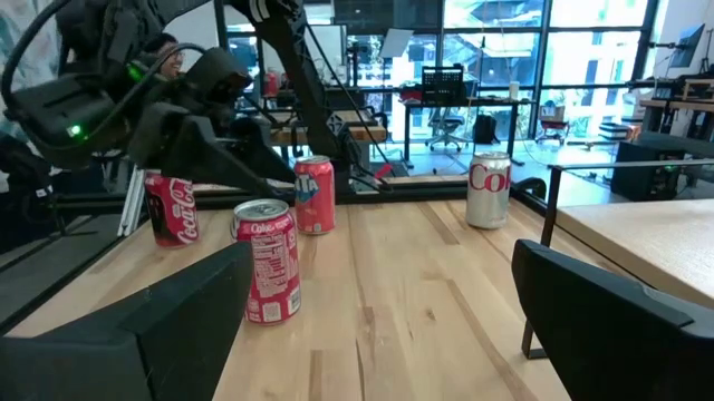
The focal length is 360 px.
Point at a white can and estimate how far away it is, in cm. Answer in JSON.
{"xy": [489, 172], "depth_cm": 59.4}
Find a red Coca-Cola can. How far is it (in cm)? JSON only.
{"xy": [170, 191], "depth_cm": 57.8}
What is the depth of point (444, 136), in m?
4.315
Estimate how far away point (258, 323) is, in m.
0.409
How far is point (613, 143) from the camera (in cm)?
425.9
